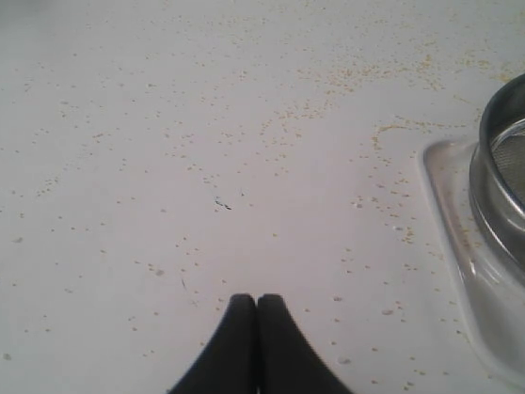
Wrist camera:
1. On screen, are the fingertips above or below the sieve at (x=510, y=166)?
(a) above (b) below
(b)
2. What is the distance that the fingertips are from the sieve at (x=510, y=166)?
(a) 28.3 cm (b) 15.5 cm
(a)
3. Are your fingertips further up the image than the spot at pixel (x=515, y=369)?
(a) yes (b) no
(a)
